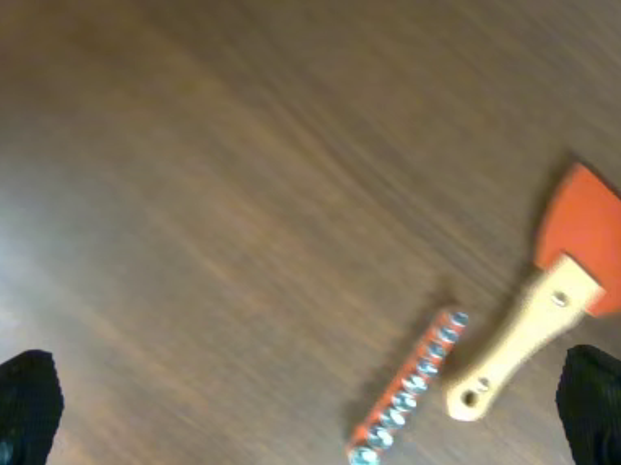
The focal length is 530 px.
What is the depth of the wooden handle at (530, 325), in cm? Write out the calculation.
Physical span ≈ 12.7 cm
Opposite edges: (447, 409), (584, 272)
Apparent span = √((584 - 447)² + (409 - 272)²) = 194 px
Depth = focal length · physical span / apparent span = 530 · 12.7 / 194 = 34.7 cm
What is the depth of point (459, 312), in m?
0.344
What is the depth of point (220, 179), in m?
0.357
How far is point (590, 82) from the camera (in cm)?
37.2
